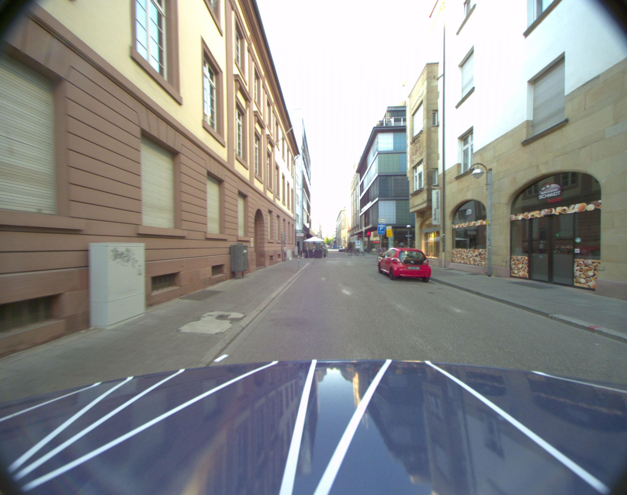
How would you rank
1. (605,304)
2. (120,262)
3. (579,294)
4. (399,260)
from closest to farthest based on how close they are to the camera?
(120,262) < (605,304) < (579,294) < (399,260)

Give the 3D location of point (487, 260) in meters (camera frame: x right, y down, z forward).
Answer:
(7.73, 0.49, 9.86)

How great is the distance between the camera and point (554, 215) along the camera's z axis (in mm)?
7118

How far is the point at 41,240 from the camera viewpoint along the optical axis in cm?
317

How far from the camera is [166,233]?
5.99 meters

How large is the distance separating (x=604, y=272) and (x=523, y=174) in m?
4.05

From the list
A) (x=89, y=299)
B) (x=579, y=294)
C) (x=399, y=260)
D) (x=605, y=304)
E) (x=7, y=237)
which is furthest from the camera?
(x=399, y=260)

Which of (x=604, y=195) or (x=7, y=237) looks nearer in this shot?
(x=7, y=237)

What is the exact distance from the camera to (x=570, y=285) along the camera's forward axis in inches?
267

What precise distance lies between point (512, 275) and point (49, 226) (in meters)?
13.2

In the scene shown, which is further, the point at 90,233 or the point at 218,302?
the point at 218,302

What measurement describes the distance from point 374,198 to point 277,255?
65.2 feet

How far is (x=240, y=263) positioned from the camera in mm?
9189

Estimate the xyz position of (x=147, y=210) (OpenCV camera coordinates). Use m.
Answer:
(-4.08, -0.97, 5.38)

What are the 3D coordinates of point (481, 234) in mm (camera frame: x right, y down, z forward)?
(9997, -913, 13209)

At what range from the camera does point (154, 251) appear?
5.27m

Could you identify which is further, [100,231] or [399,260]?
[399,260]

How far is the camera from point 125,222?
4515 mm

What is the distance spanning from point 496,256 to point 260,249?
493 inches

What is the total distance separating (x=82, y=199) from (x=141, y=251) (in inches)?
57.9

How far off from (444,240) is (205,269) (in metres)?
13.0

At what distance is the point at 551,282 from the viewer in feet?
23.9

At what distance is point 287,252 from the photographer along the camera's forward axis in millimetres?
22375
